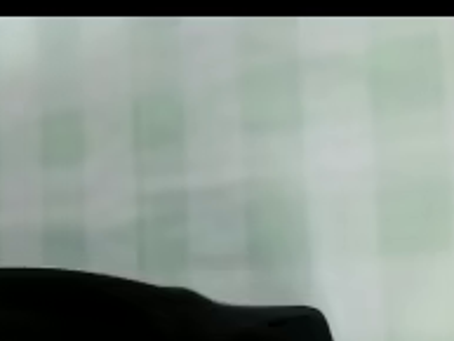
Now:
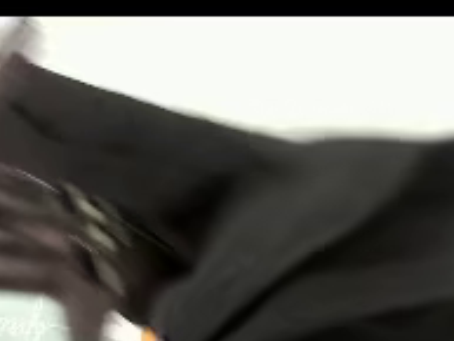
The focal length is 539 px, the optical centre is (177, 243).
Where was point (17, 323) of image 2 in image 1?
out of view
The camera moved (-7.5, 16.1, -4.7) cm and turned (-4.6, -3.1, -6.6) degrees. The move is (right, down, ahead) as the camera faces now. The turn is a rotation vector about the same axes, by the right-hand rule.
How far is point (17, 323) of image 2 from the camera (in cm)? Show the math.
In image 1: out of view, so can't triangulate
Depth by eye: about 52.5 cm
